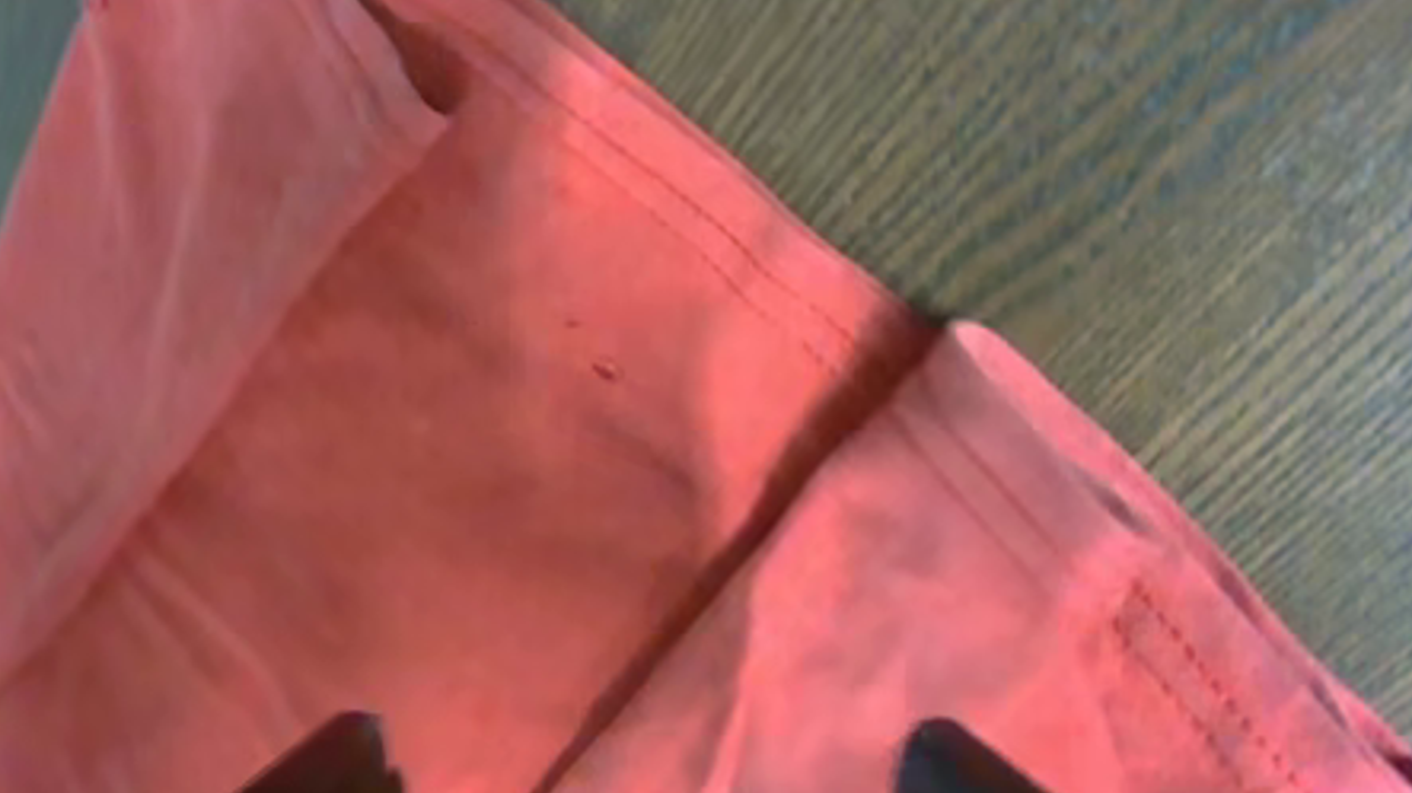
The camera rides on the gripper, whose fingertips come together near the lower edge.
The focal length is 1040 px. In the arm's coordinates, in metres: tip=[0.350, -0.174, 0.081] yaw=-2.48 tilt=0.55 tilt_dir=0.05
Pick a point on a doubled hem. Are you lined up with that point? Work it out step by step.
Doubled hem: at (709, 227)
Spot straight below the gripper: (878, 544)
Gap right in the image ≈ -0.032 m
Gap up in the image ≈ 0.053 m
Image right, in the arm's axes = (cos(yaw), sin(yaw)) = (cos(-2.48), sin(-2.48)) = (-0.789, -0.614)
Image up, in the arm's axes = (-sin(yaw), cos(yaw)) = (0.614, -0.789)
Move = gap right × image right + gap up × image up = -0.032 × (-0.789, -0.614) + 0.053 × (0.614, -0.789) = (0.058, -0.022) m
Target = tip + move = (0.350, -0.174) + (0.058, -0.022) = (0.408, -0.196) m
Distance to move = √(0.058² + (-0.022)²) = 0.062 m
Lined up (within 0.02 m)? 0.062 ≥ 0.02, so no
